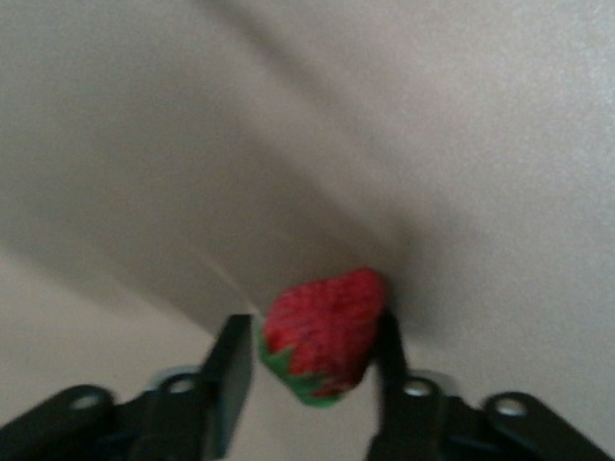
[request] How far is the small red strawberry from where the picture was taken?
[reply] roughly 13.2 cm
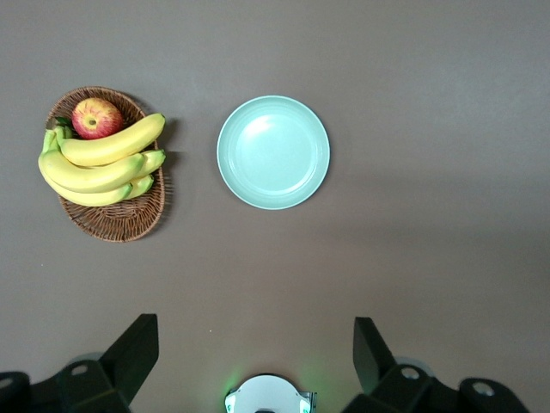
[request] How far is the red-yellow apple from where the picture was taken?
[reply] roughly 53.2 cm
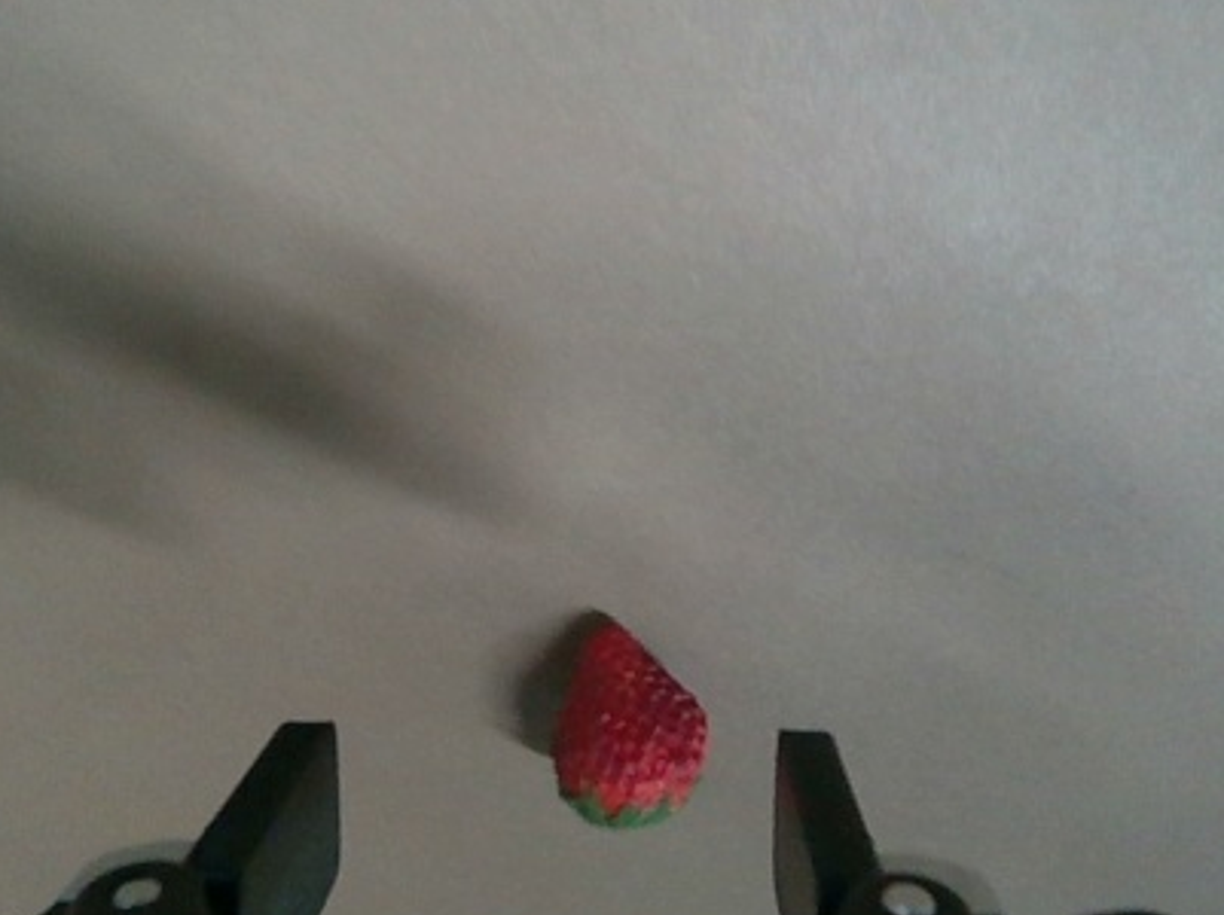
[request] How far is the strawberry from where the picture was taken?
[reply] roughly 21.8 cm
